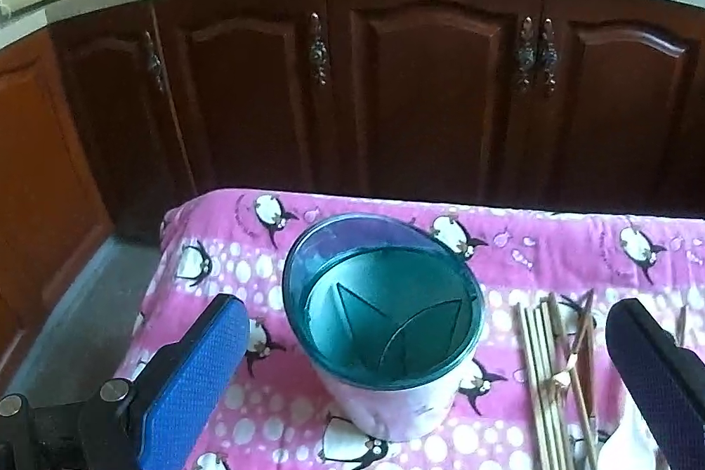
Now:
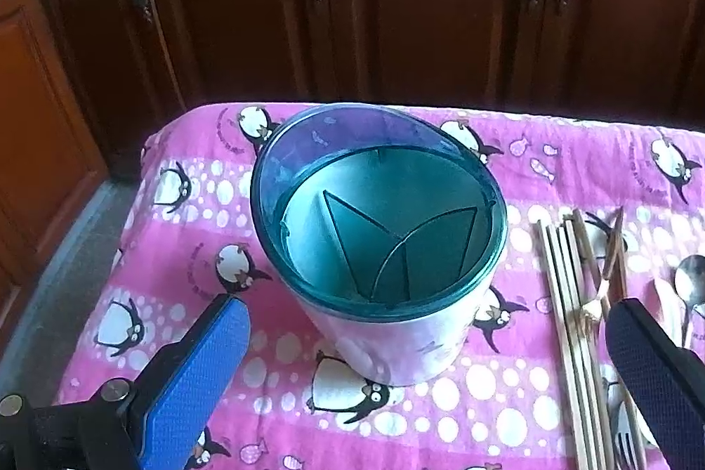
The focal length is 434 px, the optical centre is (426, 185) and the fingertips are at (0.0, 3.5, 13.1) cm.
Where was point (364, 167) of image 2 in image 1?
[370, 265]
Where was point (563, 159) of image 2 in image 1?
[540, 249]
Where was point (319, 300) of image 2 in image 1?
[333, 370]
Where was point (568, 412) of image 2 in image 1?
[539, 464]
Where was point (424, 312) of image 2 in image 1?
[418, 383]
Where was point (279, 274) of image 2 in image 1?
[302, 349]
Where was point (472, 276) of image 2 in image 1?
[457, 355]
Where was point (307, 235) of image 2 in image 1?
[324, 318]
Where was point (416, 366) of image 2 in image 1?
[410, 425]
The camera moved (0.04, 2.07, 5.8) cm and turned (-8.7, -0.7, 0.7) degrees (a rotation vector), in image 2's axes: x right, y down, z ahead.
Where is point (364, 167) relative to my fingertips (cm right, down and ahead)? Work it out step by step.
In image 1: (370, 265)
Lens distortion: small
With the camera's turn undone = (370, 265) rotated by (8.7, 0.7, -0.7) degrees = (377, 199)
Shift in y = 199 - 167 = 32 px
Pixels from centre = 199 - 185 = 14 px
Depth = (focal length * move down - pixels from centre * move ahead) / shift = (434 * 2.07 - 14 * 5.8) / 32 = (898.38 - 81.2) / 32 = 817.18 / 32 = 25.5 cm
Right of the camera = (x - centre x) * depth / focal length = (364 - 426) * 25.5 / 434 = -3.6 cm
Down from the camera = (y - centre y) * depth / focal length = (167 - 185) * 25.5 / 434 = -1.1 cm
From the fingertips = (right, down, depth) - fingertips = (-3.6, -1.1, 25.5) - (0.0, 3.5, 13.1) = (-3.6, -4.6, 12.4) cm
Is that point where the fingertips would close? no
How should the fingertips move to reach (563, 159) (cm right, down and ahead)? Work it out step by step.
In image 1: (540, 249)
Lens distortion: too large to triangulate
Estimated depth: about 36.1 cm
Right of the camera: about 11.8 cm
Down from the camera: about -2.2 cm
From the fingertips = (right, down, depth) - fingertips = (11.8, -2.2, 36.1) - (0.0, 3.5, 13.1) = (11.8, -5.7, 23.0) cm
Is that point where the fingertips would close? no
